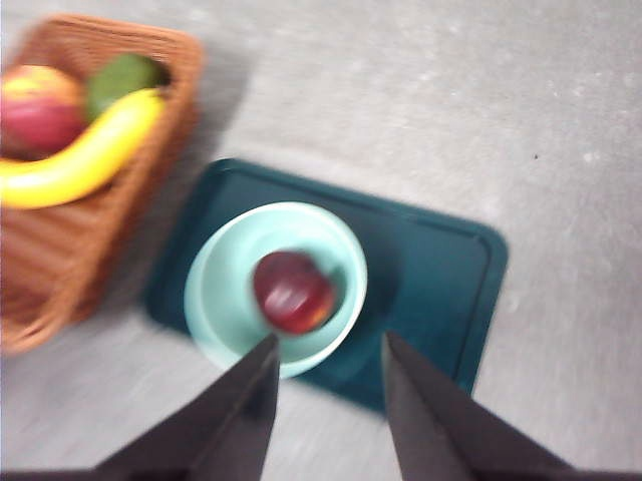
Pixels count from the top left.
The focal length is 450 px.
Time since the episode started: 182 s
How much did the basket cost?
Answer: I can't tell the basket's price from a photo.
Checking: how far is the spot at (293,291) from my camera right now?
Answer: Roughly 0.298 meters
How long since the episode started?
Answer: 182 seconds
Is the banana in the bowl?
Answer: No, it's in the basket.
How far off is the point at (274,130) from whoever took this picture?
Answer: Roughly 0.425 meters
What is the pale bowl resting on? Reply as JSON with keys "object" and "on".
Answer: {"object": "pale bowl", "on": "dark tray"}
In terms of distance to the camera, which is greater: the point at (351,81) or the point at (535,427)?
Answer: The point at (351,81)
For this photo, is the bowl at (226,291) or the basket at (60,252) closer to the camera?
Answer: The bowl
